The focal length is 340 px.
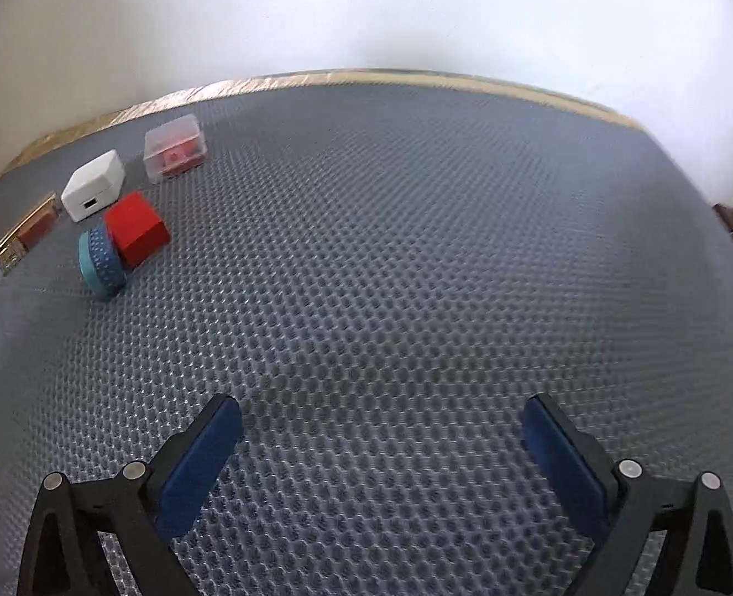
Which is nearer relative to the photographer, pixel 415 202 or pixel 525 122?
pixel 415 202

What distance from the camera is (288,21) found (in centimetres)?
28.9

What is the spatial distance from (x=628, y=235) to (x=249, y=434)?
23.0 centimetres

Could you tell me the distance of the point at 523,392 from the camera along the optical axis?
0.112m

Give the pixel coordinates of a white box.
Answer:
[94,191]

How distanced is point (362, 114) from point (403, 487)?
0.815 feet

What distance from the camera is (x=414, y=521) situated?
0.088 m

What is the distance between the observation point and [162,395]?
113mm

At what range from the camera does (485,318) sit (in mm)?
131

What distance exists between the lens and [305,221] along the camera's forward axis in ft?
0.540

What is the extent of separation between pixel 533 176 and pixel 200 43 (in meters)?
0.417

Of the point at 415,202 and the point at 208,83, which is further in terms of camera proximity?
the point at 208,83

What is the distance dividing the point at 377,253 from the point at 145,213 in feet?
0.449

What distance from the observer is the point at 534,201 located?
0.176 m

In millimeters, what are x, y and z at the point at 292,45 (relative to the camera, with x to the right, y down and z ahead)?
(-91, -299, 316)

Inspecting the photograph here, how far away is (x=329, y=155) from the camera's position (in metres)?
0.200

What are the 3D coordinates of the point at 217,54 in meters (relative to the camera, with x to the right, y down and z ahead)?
(-0.192, -0.308, 0.318)

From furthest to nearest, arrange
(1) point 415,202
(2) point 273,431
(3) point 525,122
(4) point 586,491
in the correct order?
(3) point 525,122
(1) point 415,202
(2) point 273,431
(4) point 586,491
